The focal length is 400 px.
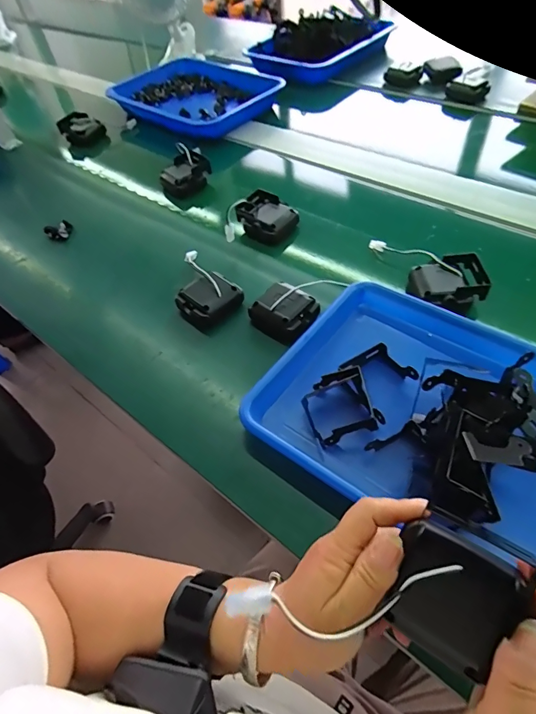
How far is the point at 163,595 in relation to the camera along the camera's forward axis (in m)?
0.288

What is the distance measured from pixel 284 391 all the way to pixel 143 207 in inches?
18.47

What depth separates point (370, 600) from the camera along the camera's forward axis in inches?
8.98

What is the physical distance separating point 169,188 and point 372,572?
2.268 ft

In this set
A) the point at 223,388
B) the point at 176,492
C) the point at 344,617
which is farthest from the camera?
the point at 176,492

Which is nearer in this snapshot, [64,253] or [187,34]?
[64,253]

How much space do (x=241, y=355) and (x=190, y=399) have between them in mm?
84

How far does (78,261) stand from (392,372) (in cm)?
50.6

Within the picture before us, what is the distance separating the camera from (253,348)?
48.7 cm

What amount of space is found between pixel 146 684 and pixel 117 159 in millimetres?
997

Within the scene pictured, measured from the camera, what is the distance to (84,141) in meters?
0.879

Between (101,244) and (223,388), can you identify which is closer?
(223,388)

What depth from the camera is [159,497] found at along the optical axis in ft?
3.998

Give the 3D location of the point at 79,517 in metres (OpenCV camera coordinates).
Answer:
(-0.504, 0.430, 1.084)

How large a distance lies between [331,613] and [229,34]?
9.045ft

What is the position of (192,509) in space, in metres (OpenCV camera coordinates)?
(-0.227, 0.461, 1.225)

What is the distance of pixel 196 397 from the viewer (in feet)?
1.444

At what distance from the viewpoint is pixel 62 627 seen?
0.905ft

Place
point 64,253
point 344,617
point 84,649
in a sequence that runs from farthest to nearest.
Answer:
1. point 64,253
2. point 84,649
3. point 344,617

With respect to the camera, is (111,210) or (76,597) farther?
(111,210)

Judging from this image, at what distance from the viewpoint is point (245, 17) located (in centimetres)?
223.8

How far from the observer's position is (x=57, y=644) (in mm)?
272

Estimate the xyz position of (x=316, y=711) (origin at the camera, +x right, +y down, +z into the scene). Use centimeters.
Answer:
(4.2, 30.4, 34.7)
